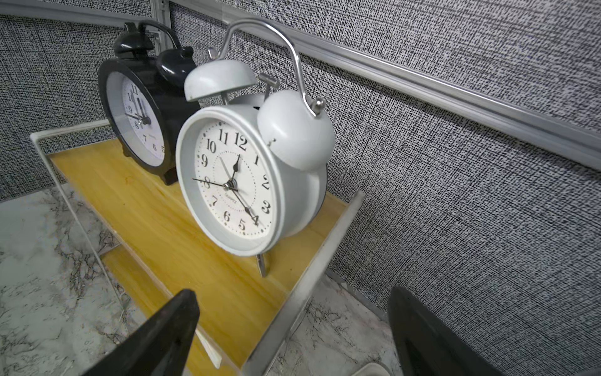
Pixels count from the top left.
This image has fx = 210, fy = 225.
- claw alignment to the white twin-bell alarm clock seen at (255, 146) (millimeters; use signs: + is right and down): (-22, -52)
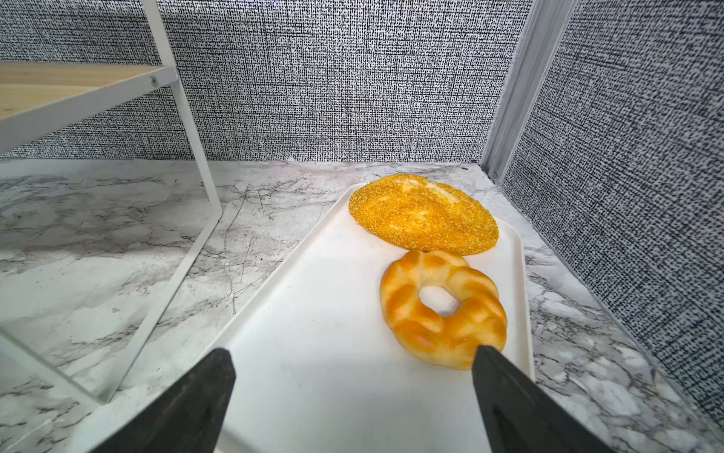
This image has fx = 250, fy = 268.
- claw alignment to the white tray seen at (333, 389) (millimeters; positive means right and down): (-15, 94)
